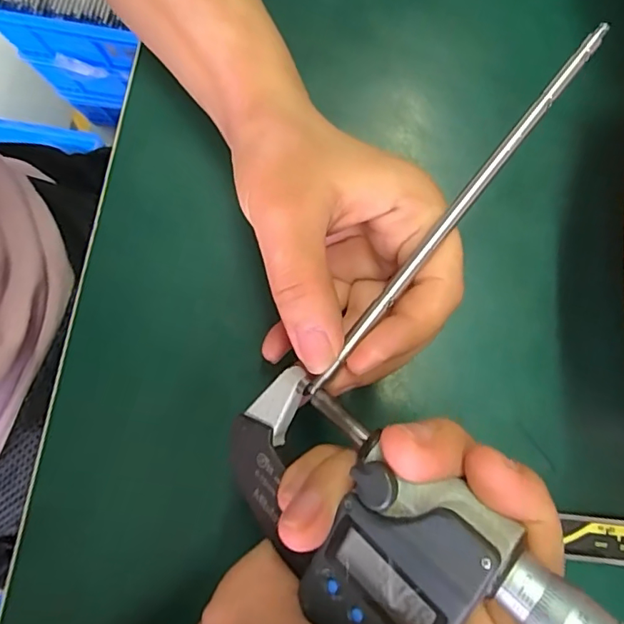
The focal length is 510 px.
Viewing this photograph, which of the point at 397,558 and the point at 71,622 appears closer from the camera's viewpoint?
the point at 397,558

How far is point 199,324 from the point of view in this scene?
0.824 ft

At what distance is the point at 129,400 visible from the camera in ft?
0.820

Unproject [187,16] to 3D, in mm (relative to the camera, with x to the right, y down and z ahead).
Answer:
(-50, -123, 201)

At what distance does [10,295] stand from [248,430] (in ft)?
0.649

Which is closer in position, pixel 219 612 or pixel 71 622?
pixel 219 612

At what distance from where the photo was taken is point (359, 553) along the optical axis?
5.84 inches

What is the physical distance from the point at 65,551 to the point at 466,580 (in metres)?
0.177

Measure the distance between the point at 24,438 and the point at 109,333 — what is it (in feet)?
0.410

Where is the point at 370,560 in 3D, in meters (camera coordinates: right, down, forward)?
(0.017, 0.065, 0.147)

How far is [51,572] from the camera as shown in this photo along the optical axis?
0.233 m

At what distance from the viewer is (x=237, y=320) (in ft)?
0.823

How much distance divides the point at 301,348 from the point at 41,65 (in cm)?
92.2

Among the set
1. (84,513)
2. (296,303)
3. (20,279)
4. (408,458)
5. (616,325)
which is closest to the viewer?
(408,458)

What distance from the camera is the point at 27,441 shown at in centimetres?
33.1

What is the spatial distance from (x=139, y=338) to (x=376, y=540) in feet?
0.501

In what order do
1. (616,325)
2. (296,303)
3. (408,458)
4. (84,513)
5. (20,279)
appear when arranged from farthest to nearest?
1. (20,279)
2. (84,513)
3. (616,325)
4. (296,303)
5. (408,458)

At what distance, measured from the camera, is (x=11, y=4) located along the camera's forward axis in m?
0.742

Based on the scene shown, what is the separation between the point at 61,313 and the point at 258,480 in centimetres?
22.3

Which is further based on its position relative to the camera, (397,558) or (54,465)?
(54,465)

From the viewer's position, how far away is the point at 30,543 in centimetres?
23.5

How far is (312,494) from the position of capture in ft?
0.507

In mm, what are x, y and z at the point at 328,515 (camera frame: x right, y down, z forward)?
(6, 54, 150)
